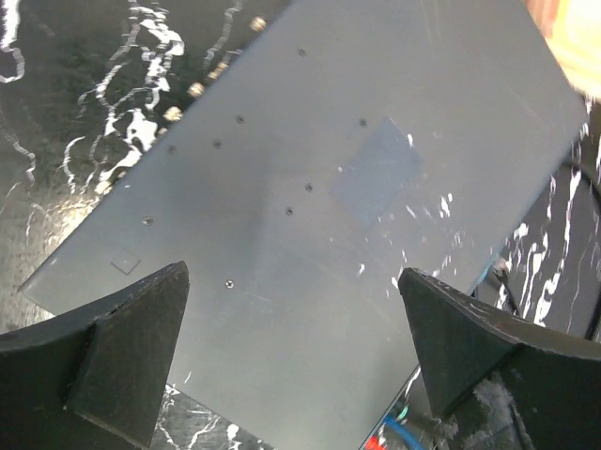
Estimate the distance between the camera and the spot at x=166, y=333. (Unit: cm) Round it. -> 12 centimetres
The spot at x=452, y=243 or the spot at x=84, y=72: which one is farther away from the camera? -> the spot at x=452, y=243
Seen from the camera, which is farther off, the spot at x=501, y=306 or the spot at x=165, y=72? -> the spot at x=501, y=306
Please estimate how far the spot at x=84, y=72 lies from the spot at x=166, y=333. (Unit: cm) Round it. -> 22 centimetres
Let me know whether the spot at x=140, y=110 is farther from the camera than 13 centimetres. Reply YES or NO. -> YES
